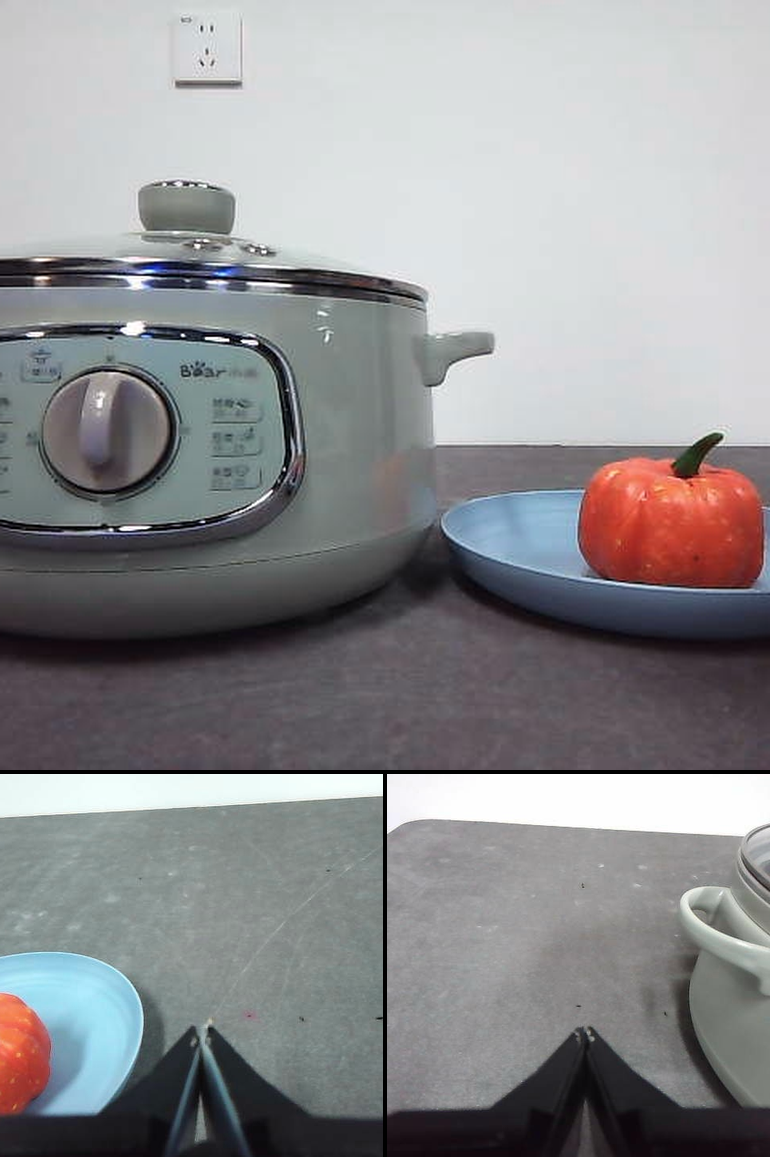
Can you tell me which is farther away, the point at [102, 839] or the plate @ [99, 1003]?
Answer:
The point at [102, 839]
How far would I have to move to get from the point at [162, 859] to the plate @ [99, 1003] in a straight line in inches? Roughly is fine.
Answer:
11 in
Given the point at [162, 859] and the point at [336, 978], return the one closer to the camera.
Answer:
The point at [336, 978]
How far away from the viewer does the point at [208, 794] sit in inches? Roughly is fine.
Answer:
28 in
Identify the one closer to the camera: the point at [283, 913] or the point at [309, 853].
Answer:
The point at [283, 913]
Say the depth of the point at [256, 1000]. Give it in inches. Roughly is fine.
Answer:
12 in
